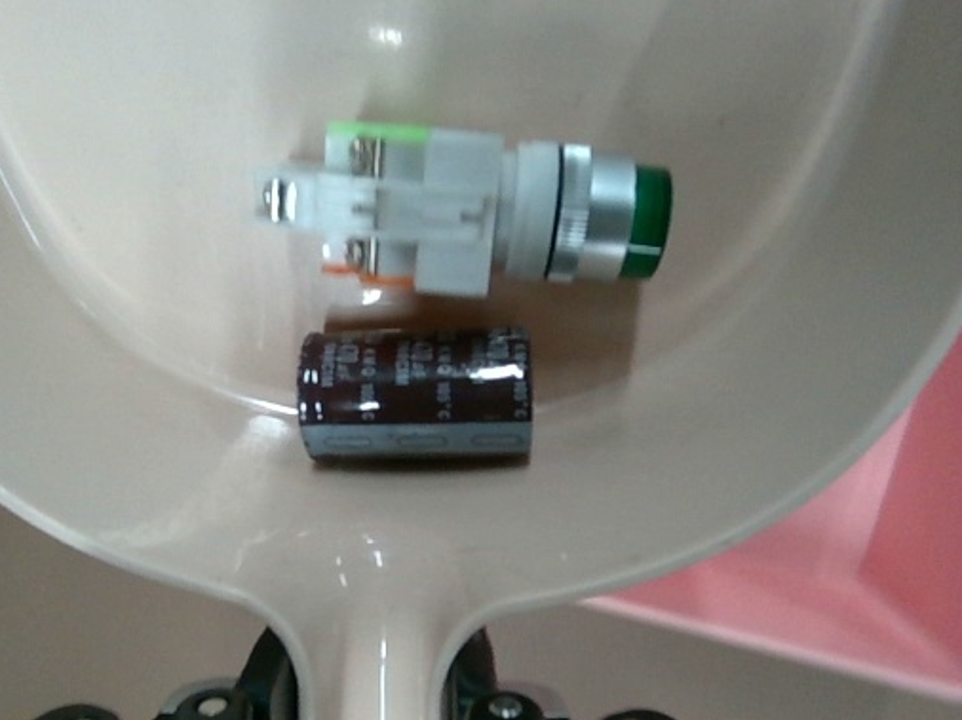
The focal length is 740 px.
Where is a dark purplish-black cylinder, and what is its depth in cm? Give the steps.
Position in the image: (417, 397)
Edges: (297, 394), (531, 394)
Apparent span = 531 − 297 = 234 px
Physical span ≈ 5.5 cm
Distance from the camera = focal length × physical span / apparent span = 740 × 5.5 / 234 = 17.4 cm
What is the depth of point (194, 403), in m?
0.187
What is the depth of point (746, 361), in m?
0.169
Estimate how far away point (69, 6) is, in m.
0.164
